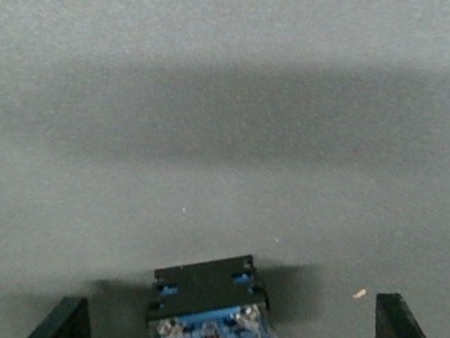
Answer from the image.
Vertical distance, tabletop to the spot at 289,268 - 0.0 cm
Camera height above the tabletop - 14.3 cm
